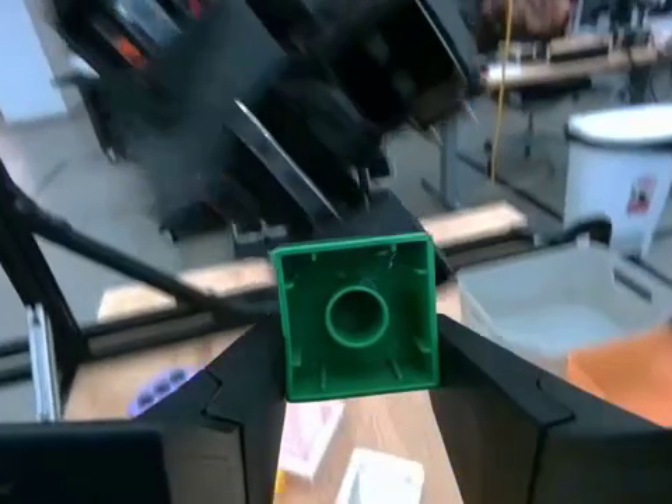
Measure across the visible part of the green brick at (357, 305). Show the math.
Physical span ~ 3.3 cm
Edges: (351, 239), (367, 395)
Span in pixels = sqrt((367 - 351)**2 + (395 - 239)**2) = 157 px
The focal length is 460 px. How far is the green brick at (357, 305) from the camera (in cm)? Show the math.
Distance from the camera = focal length * physical span / span in pixels = 460 * 3.3 / 157 = 9.7 cm
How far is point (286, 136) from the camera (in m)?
0.18
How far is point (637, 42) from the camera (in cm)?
234.7
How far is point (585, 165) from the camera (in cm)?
187.6
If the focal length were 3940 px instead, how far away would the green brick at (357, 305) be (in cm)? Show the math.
Distance from the camera = focal length * physical span / span in pixels = 3940 * 3.3 / 157 = 82.8 cm
